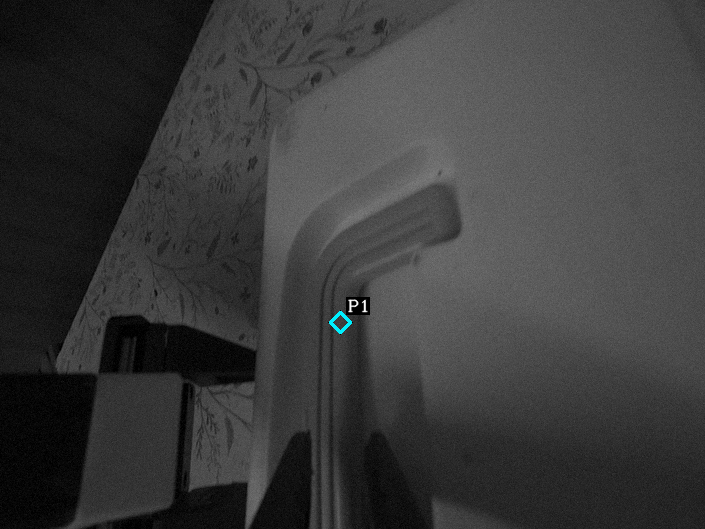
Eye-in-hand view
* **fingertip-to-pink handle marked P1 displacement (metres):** 0.001 right; 0.017 up; 0.030 forward
